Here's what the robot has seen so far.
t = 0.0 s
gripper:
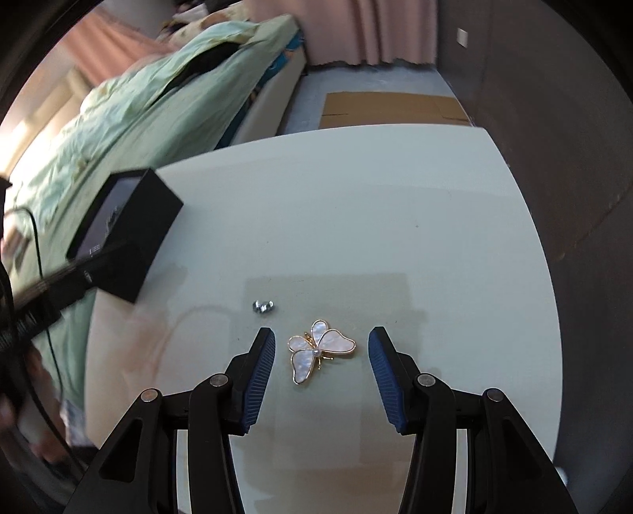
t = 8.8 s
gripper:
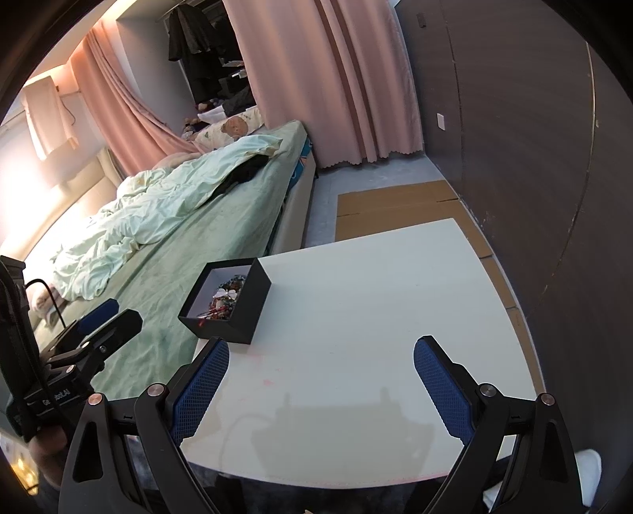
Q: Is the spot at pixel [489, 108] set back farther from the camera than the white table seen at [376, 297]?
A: yes
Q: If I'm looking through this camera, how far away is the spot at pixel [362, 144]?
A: approximately 148.0 cm
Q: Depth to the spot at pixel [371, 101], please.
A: approximately 123.5 cm
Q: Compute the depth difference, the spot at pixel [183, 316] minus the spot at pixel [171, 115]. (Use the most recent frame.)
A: approximately -128.4 cm
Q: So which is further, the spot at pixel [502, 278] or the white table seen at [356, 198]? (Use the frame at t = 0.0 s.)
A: the white table seen at [356, 198]
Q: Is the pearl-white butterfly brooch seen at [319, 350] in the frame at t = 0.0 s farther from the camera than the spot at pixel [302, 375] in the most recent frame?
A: no
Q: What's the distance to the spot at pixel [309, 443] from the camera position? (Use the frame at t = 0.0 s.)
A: approximately 11.7 cm
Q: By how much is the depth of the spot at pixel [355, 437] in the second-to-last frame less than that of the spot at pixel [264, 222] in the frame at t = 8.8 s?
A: 56.6 cm
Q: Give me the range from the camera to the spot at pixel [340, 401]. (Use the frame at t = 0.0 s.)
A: approximately 12.4 cm
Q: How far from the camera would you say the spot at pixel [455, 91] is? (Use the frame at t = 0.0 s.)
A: approximately 84.0 cm
